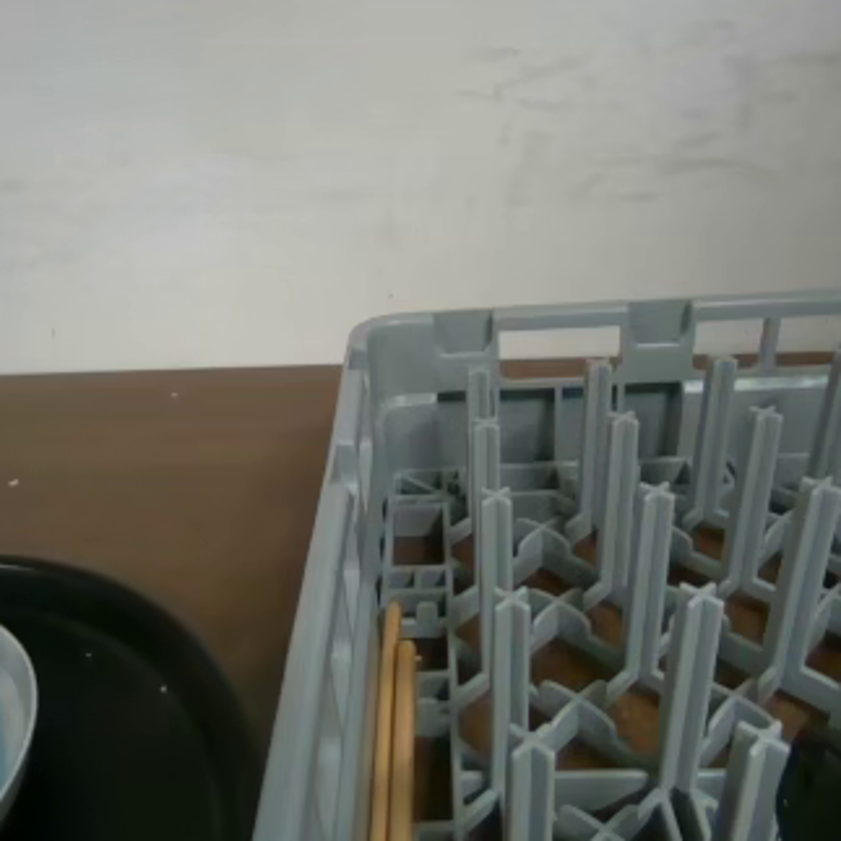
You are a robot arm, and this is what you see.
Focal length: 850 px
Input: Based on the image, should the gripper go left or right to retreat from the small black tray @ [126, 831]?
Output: Right.
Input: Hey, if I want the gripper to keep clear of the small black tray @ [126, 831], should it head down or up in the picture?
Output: Up.
